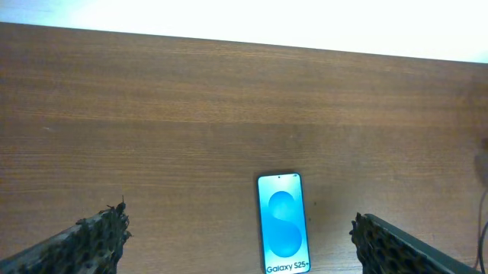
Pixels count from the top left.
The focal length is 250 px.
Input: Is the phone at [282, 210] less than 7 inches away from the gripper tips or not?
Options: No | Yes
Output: No
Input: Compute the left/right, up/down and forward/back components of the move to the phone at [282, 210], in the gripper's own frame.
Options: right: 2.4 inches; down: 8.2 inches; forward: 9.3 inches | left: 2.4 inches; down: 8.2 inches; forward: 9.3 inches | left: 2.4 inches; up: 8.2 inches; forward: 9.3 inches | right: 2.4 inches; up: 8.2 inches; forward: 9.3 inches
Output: right: 2.4 inches; down: 8.2 inches; forward: 9.3 inches
